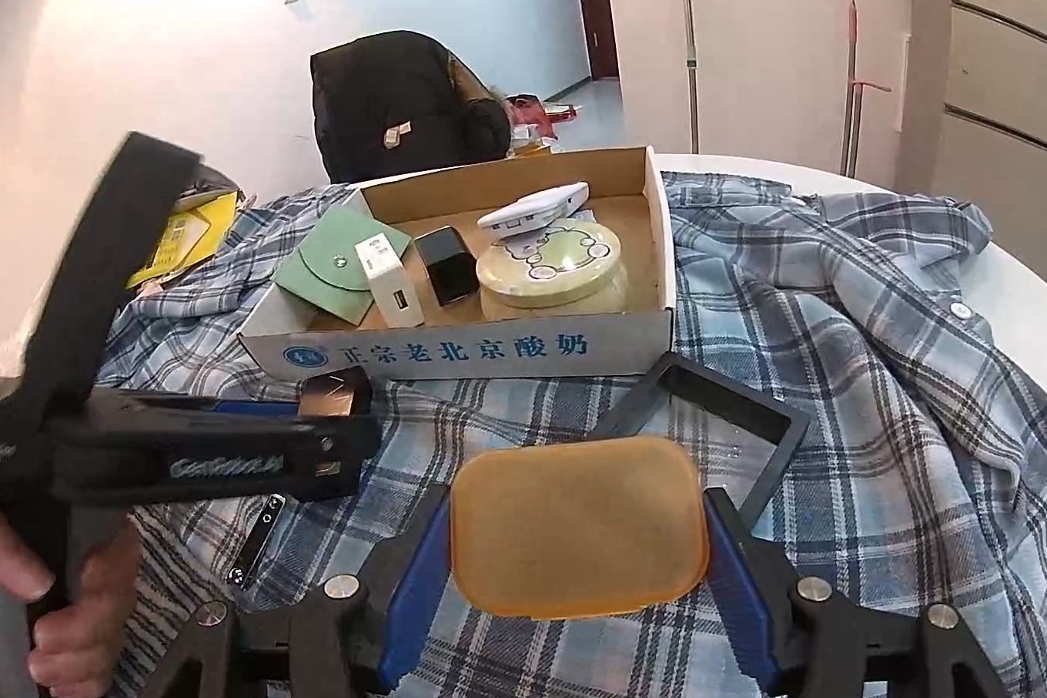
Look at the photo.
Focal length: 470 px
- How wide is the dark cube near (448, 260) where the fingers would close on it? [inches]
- 1.1 in
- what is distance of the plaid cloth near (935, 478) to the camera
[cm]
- 13.0 cm
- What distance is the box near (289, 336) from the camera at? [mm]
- 214 mm
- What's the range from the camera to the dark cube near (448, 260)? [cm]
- 25.7 cm
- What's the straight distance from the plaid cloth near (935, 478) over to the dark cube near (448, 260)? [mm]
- 259 mm
